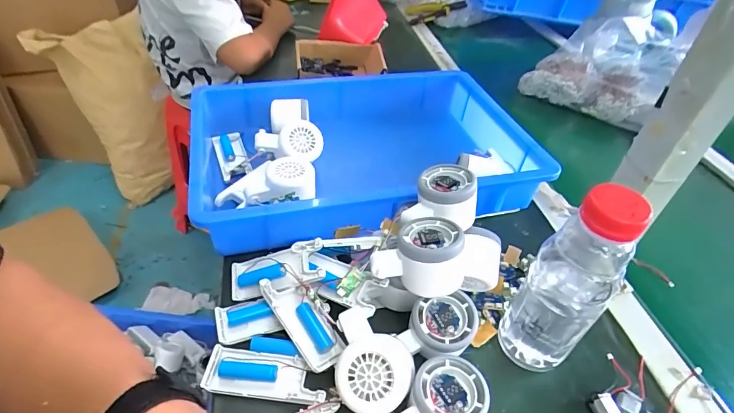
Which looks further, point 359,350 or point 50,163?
point 50,163

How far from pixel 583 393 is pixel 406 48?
0.770 meters

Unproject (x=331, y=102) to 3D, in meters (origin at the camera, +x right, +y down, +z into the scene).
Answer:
(-0.055, -0.163, 0.649)

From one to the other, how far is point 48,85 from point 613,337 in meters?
1.742

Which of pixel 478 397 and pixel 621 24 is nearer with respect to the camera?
pixel 478 397

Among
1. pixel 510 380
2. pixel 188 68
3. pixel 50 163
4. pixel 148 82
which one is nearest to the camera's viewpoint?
pixel 510 380

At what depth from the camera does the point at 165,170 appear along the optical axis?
1555mm

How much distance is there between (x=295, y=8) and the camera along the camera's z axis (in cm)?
107.1

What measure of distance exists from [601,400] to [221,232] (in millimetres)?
388

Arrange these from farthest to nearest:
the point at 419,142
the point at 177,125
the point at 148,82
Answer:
the point at 148,82 → the point at 177,125 → the point at 419,142

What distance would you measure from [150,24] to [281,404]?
784mm

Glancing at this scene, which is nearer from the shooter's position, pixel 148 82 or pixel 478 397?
pixel 478 397

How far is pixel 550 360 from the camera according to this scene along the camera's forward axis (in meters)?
0.380

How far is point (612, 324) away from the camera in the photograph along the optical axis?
426mm

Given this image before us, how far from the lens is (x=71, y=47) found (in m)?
1.248

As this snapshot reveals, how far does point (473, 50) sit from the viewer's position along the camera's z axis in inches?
41.14

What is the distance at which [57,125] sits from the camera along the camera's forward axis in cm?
149.4

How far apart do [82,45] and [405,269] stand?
1.342 metres

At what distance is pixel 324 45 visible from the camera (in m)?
0.790

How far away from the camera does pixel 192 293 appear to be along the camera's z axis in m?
1.265

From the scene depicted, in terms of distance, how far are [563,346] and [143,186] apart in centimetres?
145.7

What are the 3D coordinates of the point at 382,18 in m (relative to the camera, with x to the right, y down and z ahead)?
(0.035, -0.413, 0.911)

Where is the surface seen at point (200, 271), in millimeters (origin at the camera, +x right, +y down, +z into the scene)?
(-526, 204, 1311)
